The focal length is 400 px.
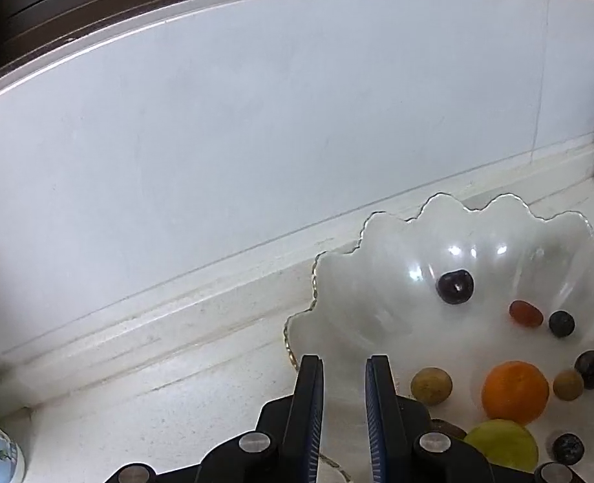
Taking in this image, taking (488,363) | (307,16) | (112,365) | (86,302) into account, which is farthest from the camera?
(112,365)

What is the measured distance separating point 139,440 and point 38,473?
11.1cm

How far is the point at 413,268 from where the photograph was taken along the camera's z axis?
1.010 feet

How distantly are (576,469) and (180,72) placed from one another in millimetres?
351

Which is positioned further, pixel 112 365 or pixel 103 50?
pixel 112 365

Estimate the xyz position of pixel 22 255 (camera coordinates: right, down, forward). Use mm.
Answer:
(-201, 7, 240)

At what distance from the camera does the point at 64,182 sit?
0.753 feet

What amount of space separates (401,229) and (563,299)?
0.150 m

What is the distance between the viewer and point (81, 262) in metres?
0.265

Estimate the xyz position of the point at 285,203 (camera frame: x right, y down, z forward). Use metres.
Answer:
(-0.009, -0.029, 0.307)

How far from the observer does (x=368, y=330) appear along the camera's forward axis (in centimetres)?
28.3

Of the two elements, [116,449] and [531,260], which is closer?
[116,449]

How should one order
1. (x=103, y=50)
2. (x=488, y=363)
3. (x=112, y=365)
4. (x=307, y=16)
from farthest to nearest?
(x=112, y=365)
(x=488, y=363)
(x=307, y=16)
(x=103, y=50)

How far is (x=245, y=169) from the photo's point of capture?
0.278 metres

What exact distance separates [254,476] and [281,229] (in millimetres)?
256

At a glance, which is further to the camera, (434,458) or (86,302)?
(86,302)

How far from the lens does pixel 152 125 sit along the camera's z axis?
0.773ft

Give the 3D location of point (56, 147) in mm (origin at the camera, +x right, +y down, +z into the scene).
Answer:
(-154, -61, 215)

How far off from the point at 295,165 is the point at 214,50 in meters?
0.105

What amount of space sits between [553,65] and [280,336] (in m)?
0.382

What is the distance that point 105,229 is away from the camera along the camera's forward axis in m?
0.260

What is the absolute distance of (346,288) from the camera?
282mm

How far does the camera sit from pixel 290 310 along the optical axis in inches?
13.52
